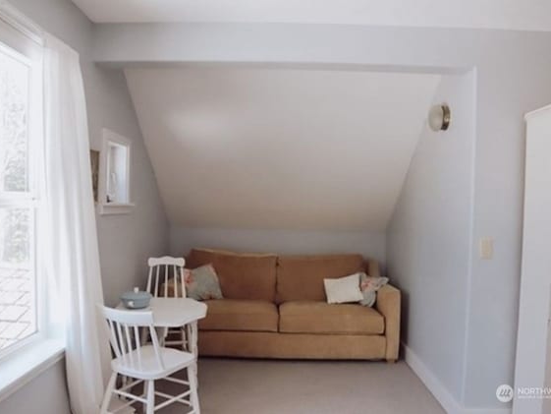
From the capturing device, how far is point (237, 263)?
3.82 m

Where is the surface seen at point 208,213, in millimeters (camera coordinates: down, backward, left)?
(75, -4029, 730)

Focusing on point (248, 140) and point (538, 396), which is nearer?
point (538, 396)

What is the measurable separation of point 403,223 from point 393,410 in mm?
1694

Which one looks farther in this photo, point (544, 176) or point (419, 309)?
point (419, 309)

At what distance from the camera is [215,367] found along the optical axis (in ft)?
10.2

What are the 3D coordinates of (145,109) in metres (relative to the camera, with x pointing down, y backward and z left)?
(-0.81, -3.08, 1.09)

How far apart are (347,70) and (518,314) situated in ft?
6.20

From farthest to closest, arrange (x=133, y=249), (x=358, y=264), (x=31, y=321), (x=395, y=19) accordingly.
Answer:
(x=358, y=264), (x=133, y=249), (x=395, y=19), (x=31, y=321)

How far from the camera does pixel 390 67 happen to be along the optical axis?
7.74ft

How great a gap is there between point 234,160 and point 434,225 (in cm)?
182

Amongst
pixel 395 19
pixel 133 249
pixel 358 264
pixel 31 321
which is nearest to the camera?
pixel 31 321

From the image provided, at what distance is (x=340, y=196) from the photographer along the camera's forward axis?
3795mm

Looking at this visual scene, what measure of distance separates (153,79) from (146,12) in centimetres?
74

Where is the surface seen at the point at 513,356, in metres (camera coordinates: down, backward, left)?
(0.95, -2.38, -1.50)

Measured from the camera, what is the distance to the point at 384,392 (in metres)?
2.77

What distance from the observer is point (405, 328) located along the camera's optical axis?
3.43 metres

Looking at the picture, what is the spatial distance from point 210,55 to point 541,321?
8.04 feet

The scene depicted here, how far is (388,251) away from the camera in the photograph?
4116 millimetres

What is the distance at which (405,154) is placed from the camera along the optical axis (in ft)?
11.1

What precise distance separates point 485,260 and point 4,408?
263 cm

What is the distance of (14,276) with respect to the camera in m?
1.77

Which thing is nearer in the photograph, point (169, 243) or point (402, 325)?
point (402, 325)
